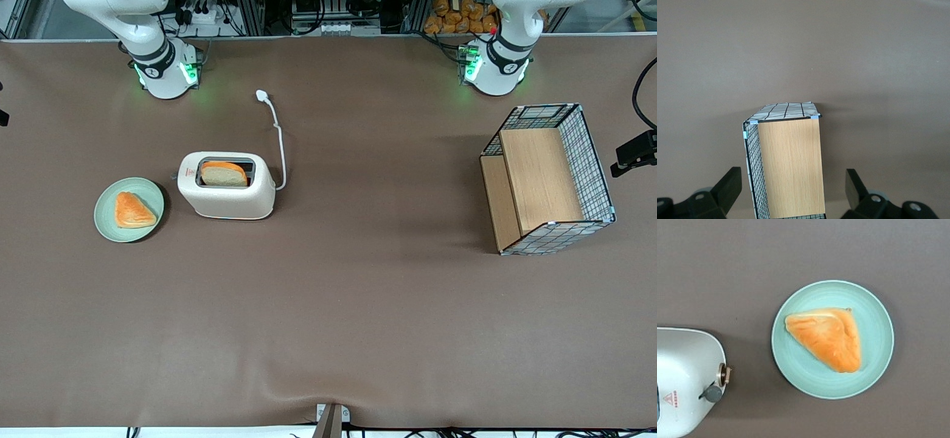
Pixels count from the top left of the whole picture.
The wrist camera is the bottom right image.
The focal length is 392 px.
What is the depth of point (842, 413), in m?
0.69
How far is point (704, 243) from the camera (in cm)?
63.5
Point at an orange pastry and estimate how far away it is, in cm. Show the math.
Position in the image: (830, 339)
Endpoints: (797, 340), (860, 340)
Span in pixels = 860 - 797 = 63 px
Physical span ≈ 10.2 cm
Distance from the camera = focal length × physical span / span in pixels = 392 × 10.2 / 63 = 63.5 cm
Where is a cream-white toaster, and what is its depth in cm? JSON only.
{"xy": [679, 356], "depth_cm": 53.0}
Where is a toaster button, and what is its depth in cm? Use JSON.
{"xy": [712, 393], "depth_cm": 54.2}
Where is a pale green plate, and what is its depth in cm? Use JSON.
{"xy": [832, 386], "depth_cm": 66.3}
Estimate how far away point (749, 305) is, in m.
0.65
